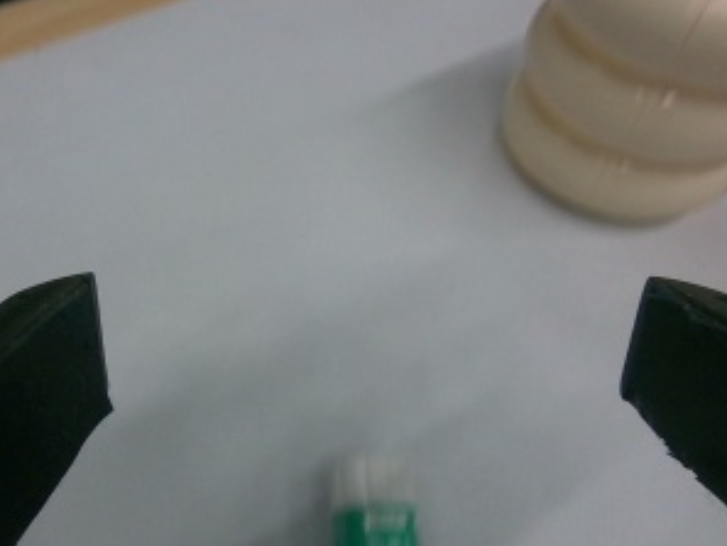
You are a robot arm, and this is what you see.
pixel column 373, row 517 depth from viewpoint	14.3cm
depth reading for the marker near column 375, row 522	14.2cm
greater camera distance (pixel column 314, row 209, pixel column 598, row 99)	pixel column 314, row 209
